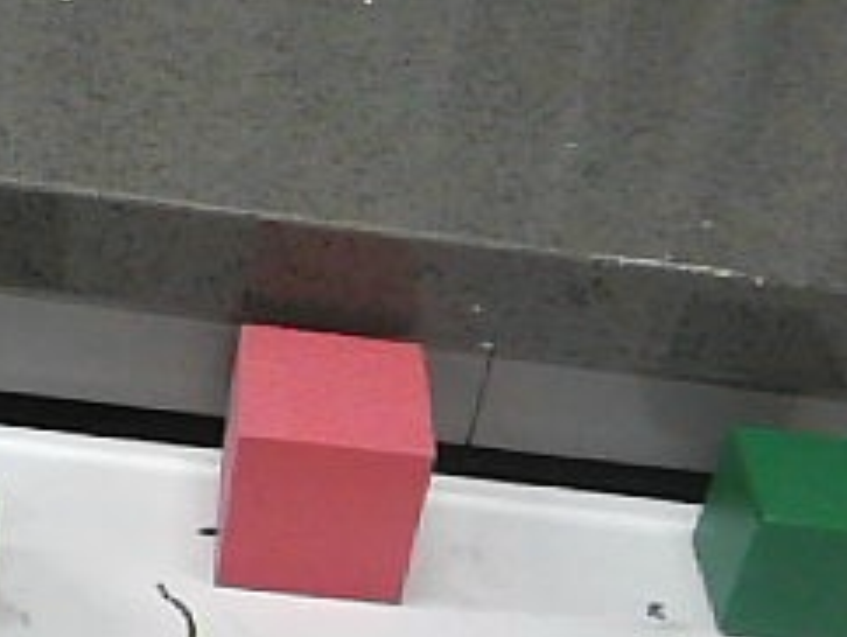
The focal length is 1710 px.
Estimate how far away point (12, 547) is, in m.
0.539
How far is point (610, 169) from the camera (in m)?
0.599
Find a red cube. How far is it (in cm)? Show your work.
Location: (330, 435)
Edges: (312, 592), (342, 338)
Apparent size = sqrt((342 - 312)^2 + (592 - 338)^2) = 256 px
Real size ≈ 8.0 cm
Distance from the camera = focal length * real size / apparent size = 1710 * 8.0 / 256 = 53.4 cm
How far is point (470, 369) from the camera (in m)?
0.576
